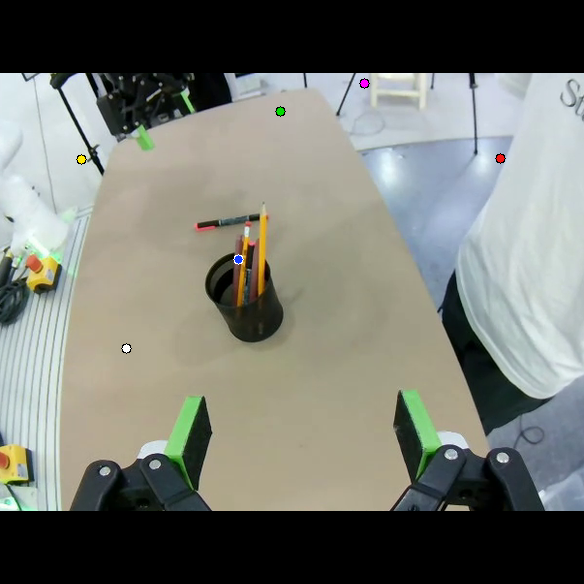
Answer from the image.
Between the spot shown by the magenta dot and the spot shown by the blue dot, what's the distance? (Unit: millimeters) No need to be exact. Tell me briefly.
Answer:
Around 3041mm, point to point.
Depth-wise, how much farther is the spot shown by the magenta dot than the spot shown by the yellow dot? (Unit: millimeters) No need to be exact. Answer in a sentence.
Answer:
The gap is 1428mm.
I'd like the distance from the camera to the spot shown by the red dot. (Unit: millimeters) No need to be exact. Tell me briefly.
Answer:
About 2018mm from the camera.
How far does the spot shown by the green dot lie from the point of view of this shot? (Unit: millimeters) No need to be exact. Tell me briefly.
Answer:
818mm from the camera.
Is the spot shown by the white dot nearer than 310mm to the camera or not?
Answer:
no
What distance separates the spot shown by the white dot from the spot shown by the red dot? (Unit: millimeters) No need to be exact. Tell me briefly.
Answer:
Straight line: 2483mm.
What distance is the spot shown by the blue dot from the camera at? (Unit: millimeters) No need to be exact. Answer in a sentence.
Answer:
The depth is 431mm.
